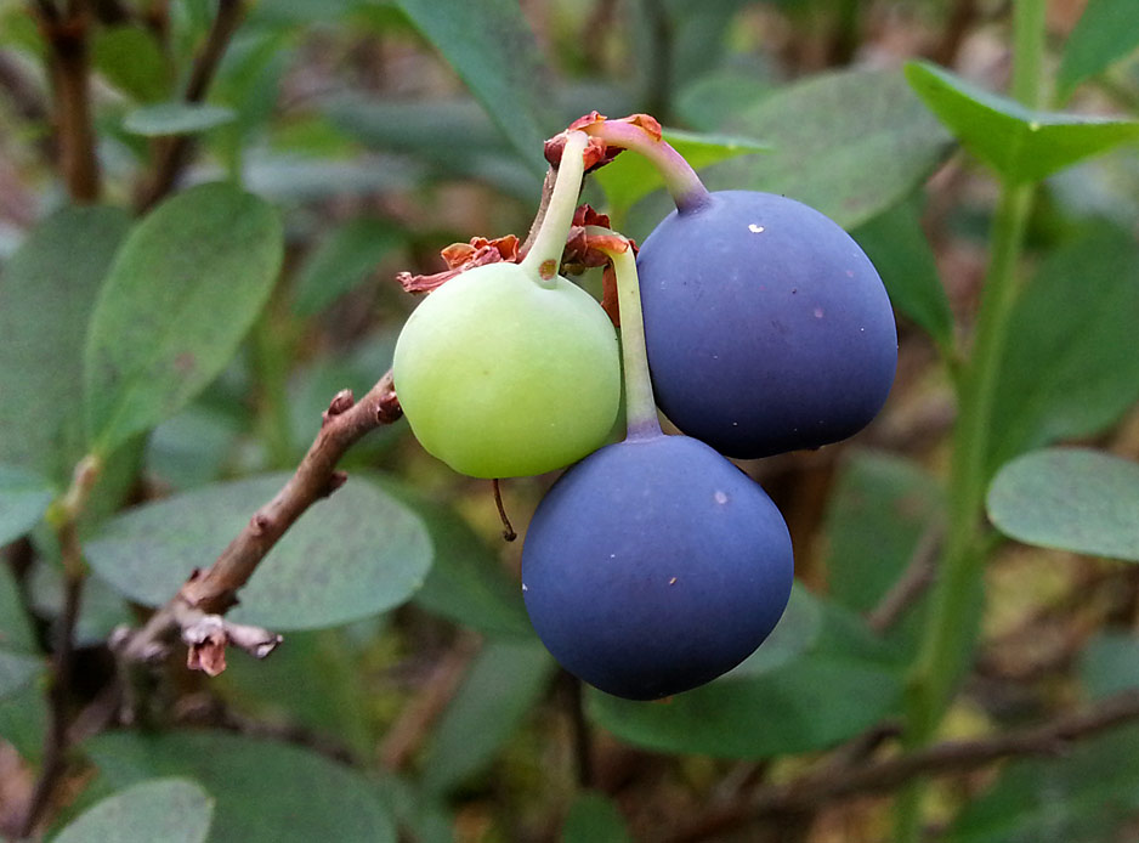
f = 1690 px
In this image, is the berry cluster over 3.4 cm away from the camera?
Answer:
Yes
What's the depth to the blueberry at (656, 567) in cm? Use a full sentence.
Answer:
The distance between the camera and the blueberry at (656, 567) comes out to 6.0 cm.
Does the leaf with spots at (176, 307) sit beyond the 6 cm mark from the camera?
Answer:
Yes
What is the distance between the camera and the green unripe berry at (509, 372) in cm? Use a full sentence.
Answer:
The camera sees the green unripe berry at (509, 372) at a depth of 5.9 cm.
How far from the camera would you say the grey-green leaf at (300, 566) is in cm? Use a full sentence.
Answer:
The grey-green leaf at (300, 566) appears at a camera distance of 7.8 cm.
